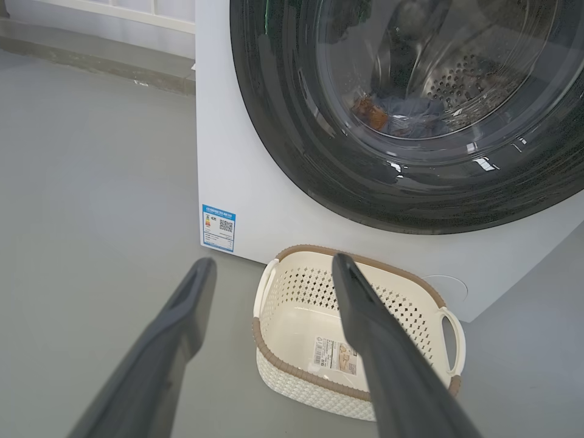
(1) What is the distance between the camera and the clothes at 406,115?
Solution: about 380 millimeters
(2) What is the distance between the camera and the washing machine at 247,183?
Solution: about 457 millimeters
(3) What is the distance between the camera and the spot at pixel 85,208?
Solution: about 577 millimeters
